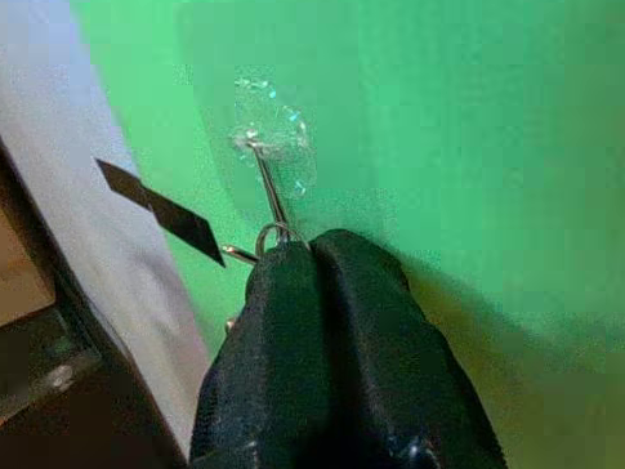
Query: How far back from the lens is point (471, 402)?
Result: 68 mm
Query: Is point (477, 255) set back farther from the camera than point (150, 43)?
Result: No
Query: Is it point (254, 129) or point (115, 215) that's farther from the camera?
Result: Point (115, 215)
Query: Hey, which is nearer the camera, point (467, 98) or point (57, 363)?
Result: Point (467, 98)
